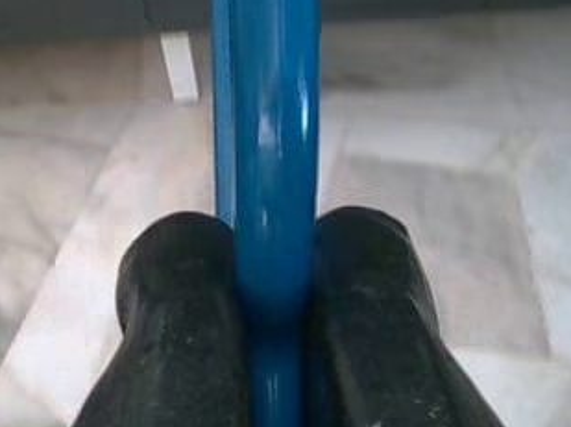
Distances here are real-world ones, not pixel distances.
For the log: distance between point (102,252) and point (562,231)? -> 54.2 centimeters
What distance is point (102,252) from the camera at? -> 90.0 centimeters
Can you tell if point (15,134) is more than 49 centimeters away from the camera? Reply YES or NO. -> YES
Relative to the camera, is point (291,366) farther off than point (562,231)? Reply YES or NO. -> NO
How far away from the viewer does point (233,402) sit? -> 6.4 centimeters
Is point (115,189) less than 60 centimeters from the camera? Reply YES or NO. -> NO
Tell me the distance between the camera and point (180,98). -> 103.0 centimeters
